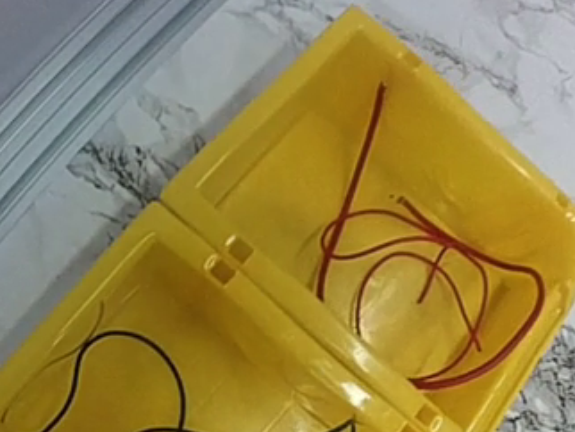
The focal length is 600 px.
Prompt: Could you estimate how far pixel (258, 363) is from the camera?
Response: 260 mm

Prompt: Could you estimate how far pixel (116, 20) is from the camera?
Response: 337 mm

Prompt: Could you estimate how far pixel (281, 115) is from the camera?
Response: 235 mm

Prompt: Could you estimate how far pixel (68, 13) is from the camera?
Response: 320 mm

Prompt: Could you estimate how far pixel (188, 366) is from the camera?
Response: 265 mm

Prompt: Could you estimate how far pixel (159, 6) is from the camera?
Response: 342 mm

